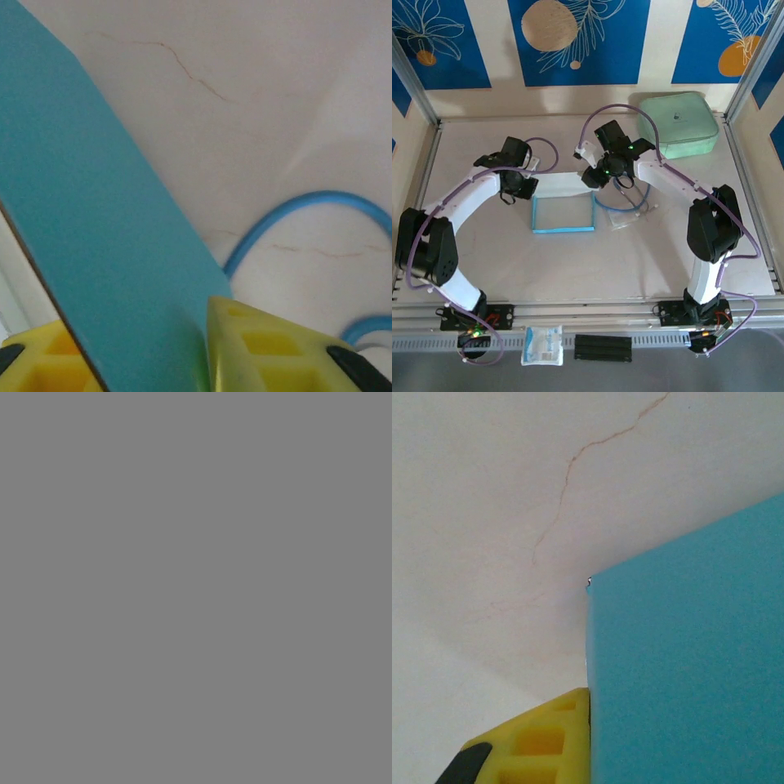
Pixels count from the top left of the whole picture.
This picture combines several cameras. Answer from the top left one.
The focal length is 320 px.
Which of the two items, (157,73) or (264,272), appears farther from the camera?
(157,73)

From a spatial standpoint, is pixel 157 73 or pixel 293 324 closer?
pixel 293 324

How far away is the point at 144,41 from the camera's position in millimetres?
257

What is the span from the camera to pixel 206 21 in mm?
260

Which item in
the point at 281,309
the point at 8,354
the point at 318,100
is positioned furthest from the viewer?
the point at 318,100

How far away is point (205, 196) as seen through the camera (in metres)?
0.24

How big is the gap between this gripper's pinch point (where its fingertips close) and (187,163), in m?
0.16

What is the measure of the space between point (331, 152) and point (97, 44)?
20.3cm

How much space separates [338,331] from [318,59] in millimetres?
202

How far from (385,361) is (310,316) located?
0.06m

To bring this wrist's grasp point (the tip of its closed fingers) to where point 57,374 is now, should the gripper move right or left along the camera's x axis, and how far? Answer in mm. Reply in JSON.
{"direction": "left", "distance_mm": 20}

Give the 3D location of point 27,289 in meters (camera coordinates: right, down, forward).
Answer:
(-0.125, 0.069, 0.227)

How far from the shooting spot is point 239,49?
0.842 ft

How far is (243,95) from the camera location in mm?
251

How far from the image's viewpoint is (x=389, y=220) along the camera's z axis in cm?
23.4

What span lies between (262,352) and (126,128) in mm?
204

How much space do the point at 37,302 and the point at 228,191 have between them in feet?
0.53

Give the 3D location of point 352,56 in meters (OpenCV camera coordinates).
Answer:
(0.121, -0.108, 0.256)

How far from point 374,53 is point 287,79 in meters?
0.07

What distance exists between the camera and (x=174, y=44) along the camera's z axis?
0.26 meters

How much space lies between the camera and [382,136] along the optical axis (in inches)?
9.74

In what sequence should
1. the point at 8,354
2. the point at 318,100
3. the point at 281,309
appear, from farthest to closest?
the point at 318,100, the point at 281,309, the point at 8,354

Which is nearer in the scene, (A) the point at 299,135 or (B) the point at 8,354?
(B) the point at 8,354

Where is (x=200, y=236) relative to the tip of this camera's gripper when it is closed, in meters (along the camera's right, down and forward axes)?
(0.009, -0.004, 0.141)

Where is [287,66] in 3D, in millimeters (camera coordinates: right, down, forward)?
(71, -101, 255)

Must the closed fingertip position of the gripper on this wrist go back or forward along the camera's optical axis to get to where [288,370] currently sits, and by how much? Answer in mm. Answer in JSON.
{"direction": "back", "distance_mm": 33}

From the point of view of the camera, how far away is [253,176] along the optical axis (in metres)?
0.24
